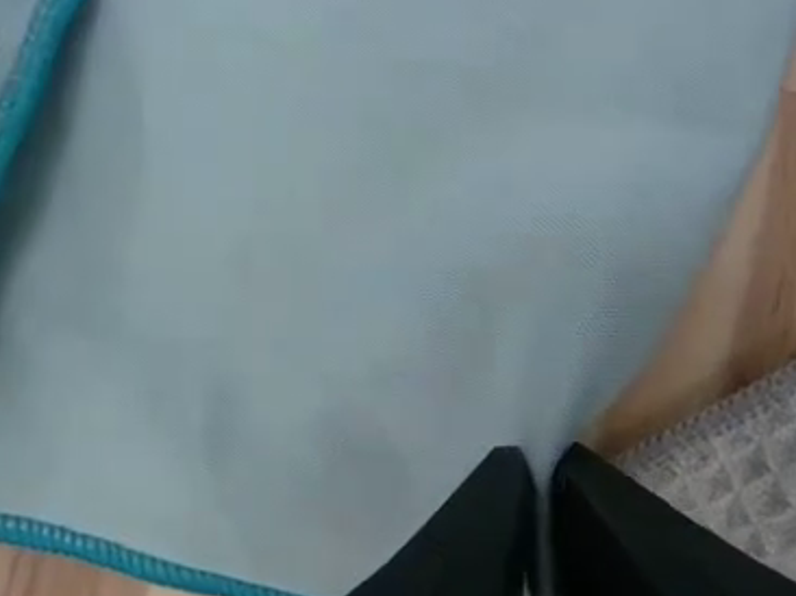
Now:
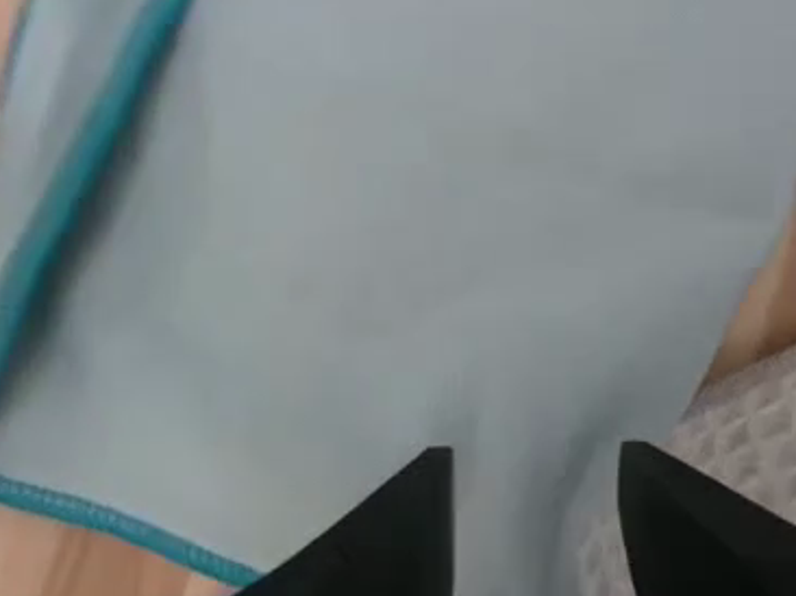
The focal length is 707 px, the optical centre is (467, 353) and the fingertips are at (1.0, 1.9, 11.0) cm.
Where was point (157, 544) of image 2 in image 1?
[116, 561]
